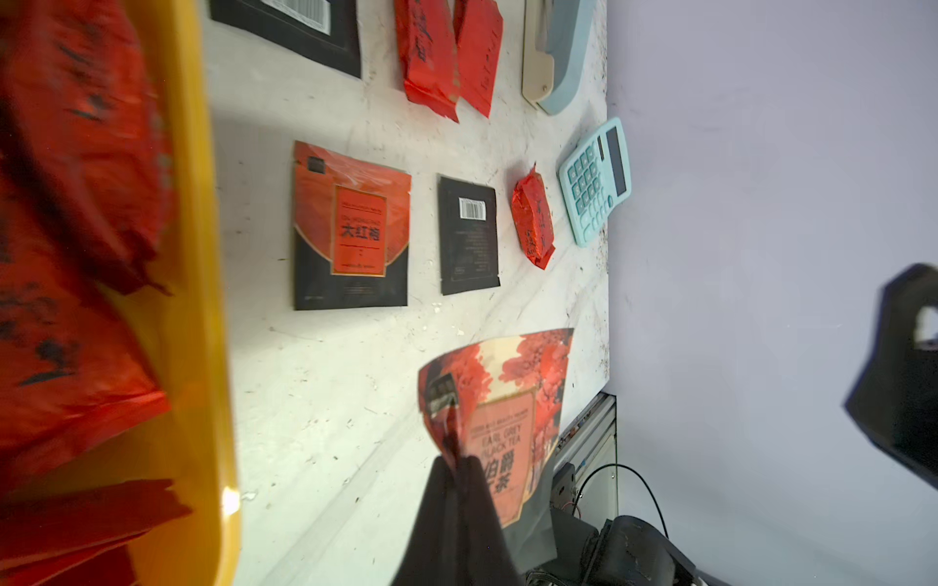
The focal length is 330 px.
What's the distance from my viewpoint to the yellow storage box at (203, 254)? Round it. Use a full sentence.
From the viewpoint of this photo, the yellow storage box at (203, 254) is 10 cm away.
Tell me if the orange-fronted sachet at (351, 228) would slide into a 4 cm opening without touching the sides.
no
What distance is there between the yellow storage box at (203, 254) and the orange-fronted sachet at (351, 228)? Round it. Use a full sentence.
Measured in 3D, the distance from the yellow storage box at (203, 254) to the orange-fronted sachet at (351, 228) is 11 cm.
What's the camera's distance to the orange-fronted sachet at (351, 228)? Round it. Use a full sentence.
Relative to the camera, the orange-fronted sachet at (351, 228) sits at a depth of 21 cm.
